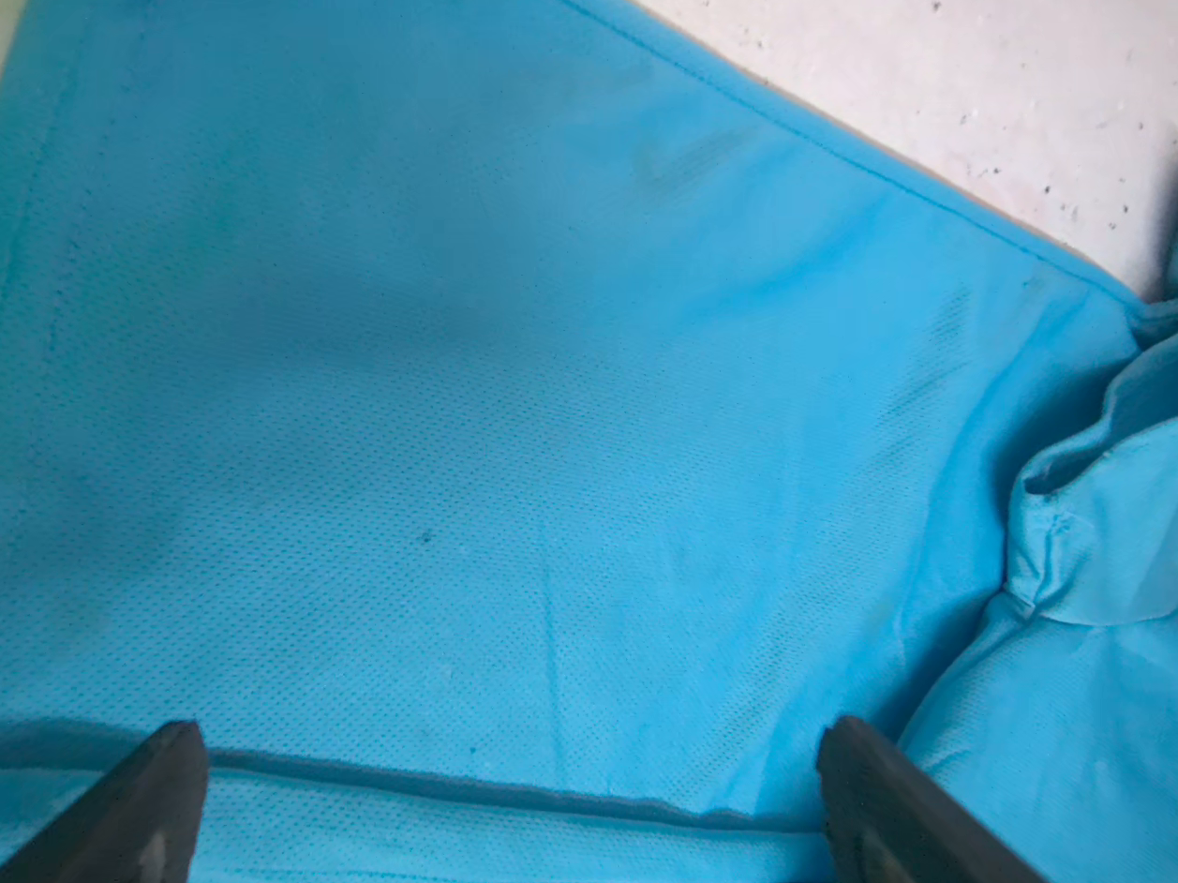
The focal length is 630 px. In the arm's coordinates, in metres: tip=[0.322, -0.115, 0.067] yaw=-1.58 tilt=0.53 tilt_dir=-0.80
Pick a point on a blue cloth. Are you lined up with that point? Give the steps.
Blue cloth: pixel (418, 344)
Going straight down, the gripper lands at: (419, 617)
Gap right in the picture ≈ -0.001 m
Gap up in the picture ≈ 0.058 m
Picture right, in the arm's axes = (cos(yaw), sin(yaw)) = (cos(-1.58), sin(-1.58)) = (-0.009, -1.000)
Picture up, in the arm's axes = (-sin(yaw), cos(yaw)) = (1.000, -0.009)
Move = gap right × picture right + gap up × picture up = -0.001 × (-0.009, -1.000) + 0.058 × (1.000, -0.009) = (0.058, 0.000) m
Target = tip + move = (0.322, -0.115) + (0.058, 0.000) = (0.380, -0.115) m
Length of the move = √(0.058² + 0.000²) = 0.058 m
Lined up (within 0.02 m)? 0.058 ≥ 0.02, so no
